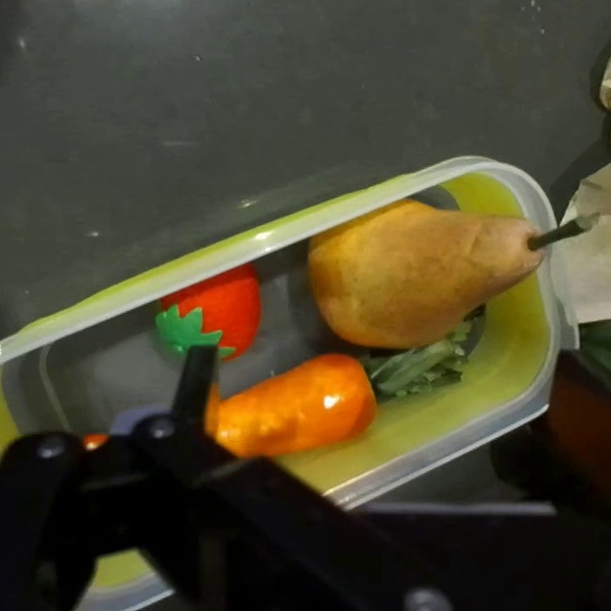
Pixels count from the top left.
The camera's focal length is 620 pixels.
From the image, estimate how long the pear really is. Roughly is fine.
3 in
